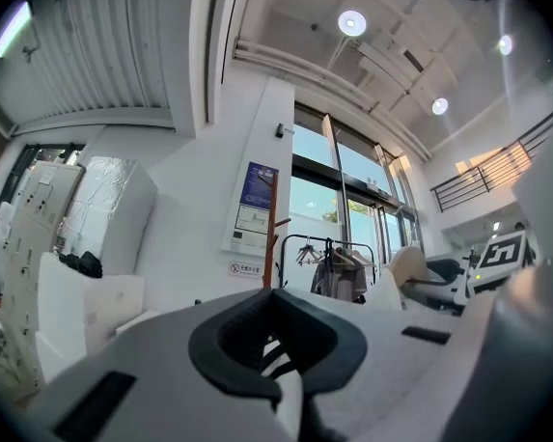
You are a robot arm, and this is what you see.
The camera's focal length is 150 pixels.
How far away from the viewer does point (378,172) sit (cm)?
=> Around 319.3 centimeters.
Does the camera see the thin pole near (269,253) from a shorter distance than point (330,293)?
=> yes
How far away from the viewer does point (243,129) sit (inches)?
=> 57.6 inches from the camera.
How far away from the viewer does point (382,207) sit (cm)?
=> 244.1 centimeters.
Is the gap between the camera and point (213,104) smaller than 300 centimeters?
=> yes
